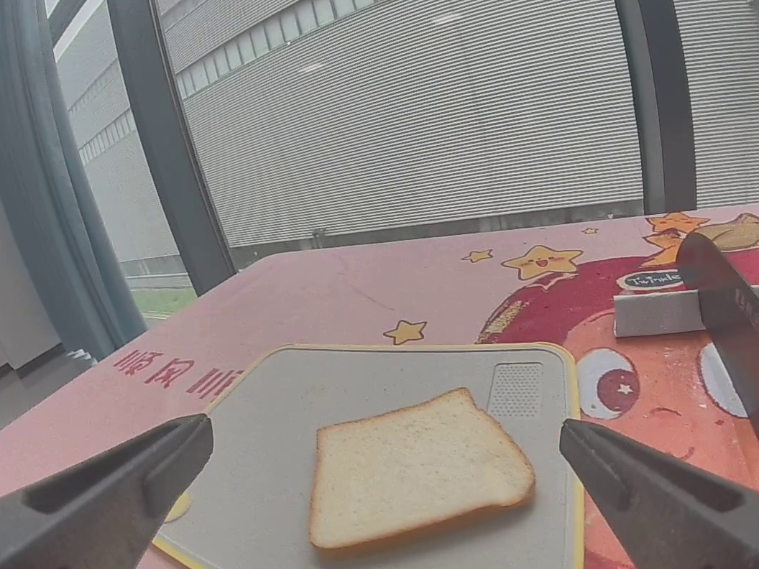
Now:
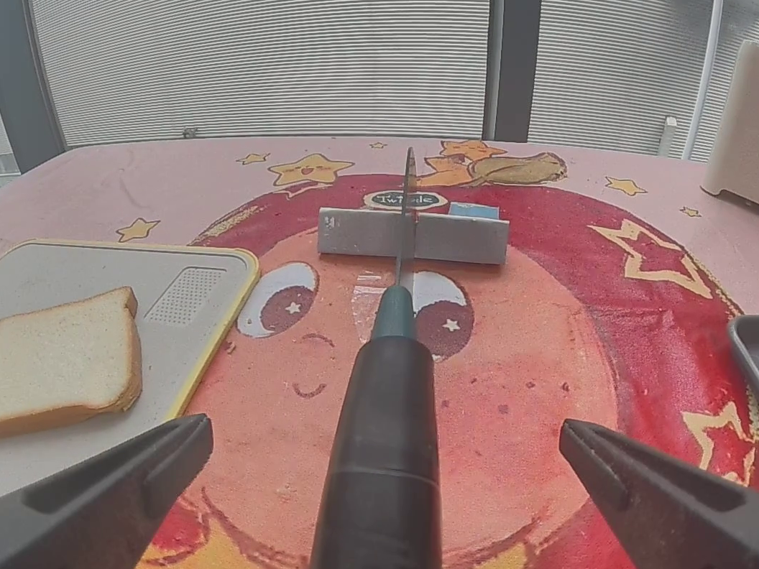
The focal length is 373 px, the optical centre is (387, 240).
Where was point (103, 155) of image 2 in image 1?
[308, 260]
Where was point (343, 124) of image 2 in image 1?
[506, 212]
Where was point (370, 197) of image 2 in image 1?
[623, 281]
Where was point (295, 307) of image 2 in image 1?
[626, 388]
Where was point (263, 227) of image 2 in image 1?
[541, 319]
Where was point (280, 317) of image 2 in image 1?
[618, 398]
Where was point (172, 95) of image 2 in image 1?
[335, 200]
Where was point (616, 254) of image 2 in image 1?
out of view
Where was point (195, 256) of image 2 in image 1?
[500, 353]
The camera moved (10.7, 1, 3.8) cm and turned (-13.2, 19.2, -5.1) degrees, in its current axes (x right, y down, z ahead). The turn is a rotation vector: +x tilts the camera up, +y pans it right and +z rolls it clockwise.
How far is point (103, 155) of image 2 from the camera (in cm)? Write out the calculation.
In image 1: (308, 260)
Lens distortion: too large to triangulate
Estimated depth ~ 44.0 cm
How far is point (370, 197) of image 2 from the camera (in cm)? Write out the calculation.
In image 1: (623, 281)
Lens distortion: too large to triangulate
Estimated depth ~ 29.5 cm
